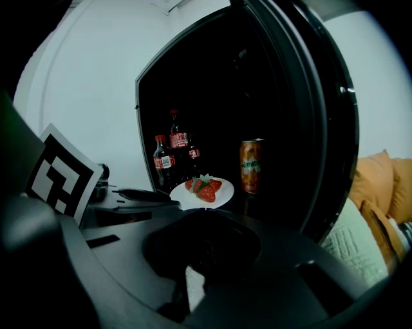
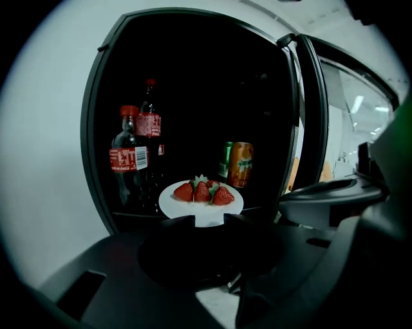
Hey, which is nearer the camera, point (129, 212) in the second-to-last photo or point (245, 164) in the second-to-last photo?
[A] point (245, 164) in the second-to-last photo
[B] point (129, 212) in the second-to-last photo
[B] point (129, 212) in the second-to-last photo

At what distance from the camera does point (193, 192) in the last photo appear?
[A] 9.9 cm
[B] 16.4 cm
[B] 16.4 cm

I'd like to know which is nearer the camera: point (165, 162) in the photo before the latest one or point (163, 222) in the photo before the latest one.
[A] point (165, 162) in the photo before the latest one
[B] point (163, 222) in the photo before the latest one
[B] point (163, 222) in the photo before the latest one

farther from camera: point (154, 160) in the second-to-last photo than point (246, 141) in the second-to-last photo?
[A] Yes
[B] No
[A] Yes

